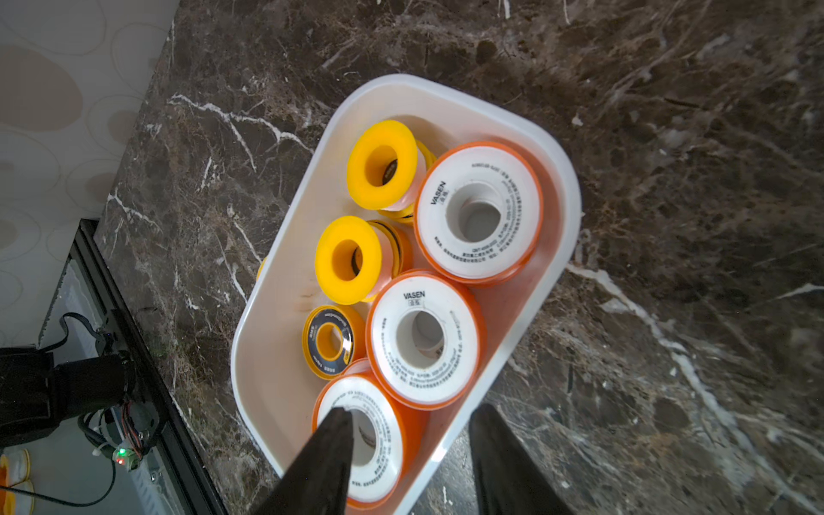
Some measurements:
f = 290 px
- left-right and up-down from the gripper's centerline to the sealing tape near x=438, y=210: right: 0.6 in; up: 1.4 in
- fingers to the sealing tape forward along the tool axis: 3.9 in
